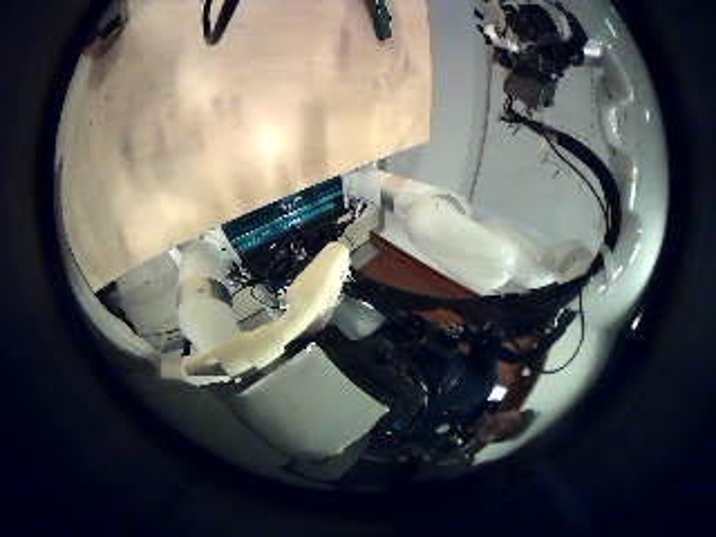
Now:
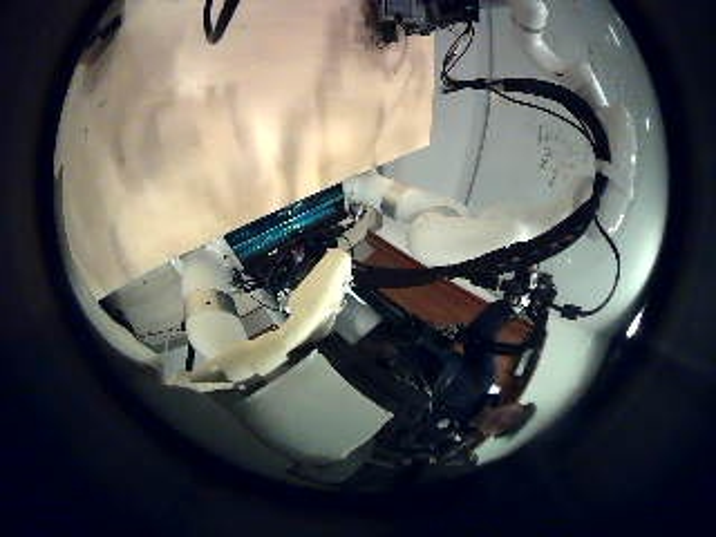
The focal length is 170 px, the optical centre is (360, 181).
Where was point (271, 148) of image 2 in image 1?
[270, 141]
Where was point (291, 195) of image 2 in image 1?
[291, 187]
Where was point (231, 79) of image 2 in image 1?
[231, 77]
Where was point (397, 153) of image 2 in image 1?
[396, 148]
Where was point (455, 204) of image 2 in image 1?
[454, 197]
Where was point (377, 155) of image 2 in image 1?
[376, 150]
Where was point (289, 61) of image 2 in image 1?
[287, 58]
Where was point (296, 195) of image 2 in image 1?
[295, 186]
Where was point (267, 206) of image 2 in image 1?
[266, 198]
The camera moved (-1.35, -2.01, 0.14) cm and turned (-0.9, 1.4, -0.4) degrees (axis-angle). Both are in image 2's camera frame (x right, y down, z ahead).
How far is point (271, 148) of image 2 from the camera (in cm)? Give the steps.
In image 1: (270, 141)
Lens distortion: too large to triangulate
Depth ≈ 26.8 cm
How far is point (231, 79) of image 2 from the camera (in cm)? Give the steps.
In image 1: (231, 77)
Lens distortion: too large to triangulate
Depth ≈ 18.3 cm
